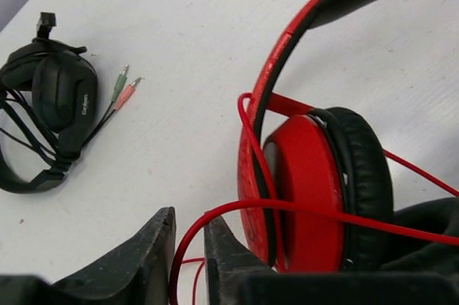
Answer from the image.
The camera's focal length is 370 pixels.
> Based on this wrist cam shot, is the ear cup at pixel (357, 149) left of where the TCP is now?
no
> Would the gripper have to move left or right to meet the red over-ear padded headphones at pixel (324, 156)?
Right, I think.
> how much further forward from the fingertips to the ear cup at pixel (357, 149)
1.8 centimeters.
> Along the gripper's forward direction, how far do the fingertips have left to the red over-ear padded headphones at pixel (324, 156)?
The red over-ear padded headphones at pixel (324, 156): 1.7 centimeters.
